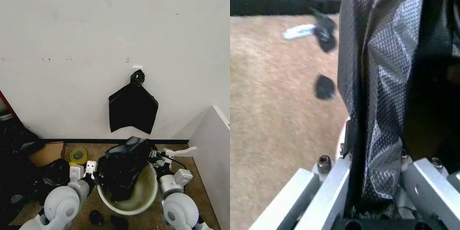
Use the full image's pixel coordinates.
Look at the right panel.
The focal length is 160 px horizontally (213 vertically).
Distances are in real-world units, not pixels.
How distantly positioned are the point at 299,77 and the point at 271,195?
0.25 meters

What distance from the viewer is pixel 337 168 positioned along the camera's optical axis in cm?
8.6

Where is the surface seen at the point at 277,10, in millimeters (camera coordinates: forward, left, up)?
(488, 205, 238)

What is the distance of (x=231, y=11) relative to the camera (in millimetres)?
450

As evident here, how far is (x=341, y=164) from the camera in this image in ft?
0.29

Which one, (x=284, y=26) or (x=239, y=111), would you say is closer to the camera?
(x=239, y=111)

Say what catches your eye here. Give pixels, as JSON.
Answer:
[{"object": "textured black film", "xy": [387, 120]}]

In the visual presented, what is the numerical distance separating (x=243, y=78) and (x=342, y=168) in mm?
451

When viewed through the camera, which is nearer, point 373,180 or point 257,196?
point 373,180

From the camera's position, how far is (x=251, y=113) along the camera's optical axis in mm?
417

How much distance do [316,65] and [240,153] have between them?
27.0cm

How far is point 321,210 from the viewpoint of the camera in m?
0.07

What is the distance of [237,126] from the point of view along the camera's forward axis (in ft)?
1.31

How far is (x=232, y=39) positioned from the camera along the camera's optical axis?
45.4 cm

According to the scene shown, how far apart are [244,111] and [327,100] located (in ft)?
0.70

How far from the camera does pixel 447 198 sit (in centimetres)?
6.4

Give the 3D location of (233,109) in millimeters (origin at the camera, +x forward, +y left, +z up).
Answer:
(409, 280, 9)

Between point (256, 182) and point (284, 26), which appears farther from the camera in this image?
point (284, 26)
